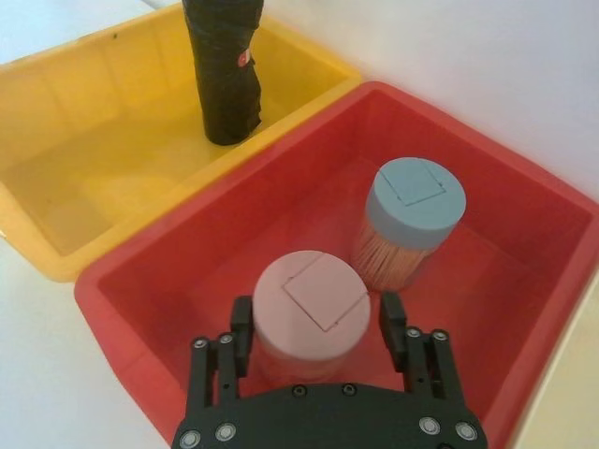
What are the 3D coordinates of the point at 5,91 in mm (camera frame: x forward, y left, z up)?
(252, 203, 92)

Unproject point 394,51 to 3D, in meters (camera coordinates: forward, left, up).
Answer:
(0.269, -0.069, 0.126)

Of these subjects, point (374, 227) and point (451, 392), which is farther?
point (374, 227)

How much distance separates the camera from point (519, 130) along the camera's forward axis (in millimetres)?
242

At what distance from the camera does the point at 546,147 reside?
237 millimetres

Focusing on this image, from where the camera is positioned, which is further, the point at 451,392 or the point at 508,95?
the point at 508,95

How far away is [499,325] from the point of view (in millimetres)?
236

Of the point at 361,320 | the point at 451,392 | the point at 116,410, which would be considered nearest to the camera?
the point at 451,392

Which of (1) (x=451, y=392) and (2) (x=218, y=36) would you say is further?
(2) (x=218, y=36)

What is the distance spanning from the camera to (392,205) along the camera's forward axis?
190 millimetres

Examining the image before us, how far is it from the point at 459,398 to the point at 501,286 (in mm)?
167

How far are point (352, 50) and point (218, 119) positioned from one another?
0.119m

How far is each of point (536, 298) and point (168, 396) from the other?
195 millimetres

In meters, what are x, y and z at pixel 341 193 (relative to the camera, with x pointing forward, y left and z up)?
(0.297, -0.033, 0.024)

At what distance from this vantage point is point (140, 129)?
1.047 ft

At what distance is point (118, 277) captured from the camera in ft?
0.576

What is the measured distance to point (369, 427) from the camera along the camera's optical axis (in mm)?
99

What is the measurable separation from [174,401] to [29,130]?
0.251 meters

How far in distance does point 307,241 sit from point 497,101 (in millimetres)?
158

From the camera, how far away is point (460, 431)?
97mm

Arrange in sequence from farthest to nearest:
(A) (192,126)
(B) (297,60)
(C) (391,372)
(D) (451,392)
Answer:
(A) (192,126)
(B) (297,60)
(C) (391,372)
(D) (451,392)

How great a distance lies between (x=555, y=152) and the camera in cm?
23.6
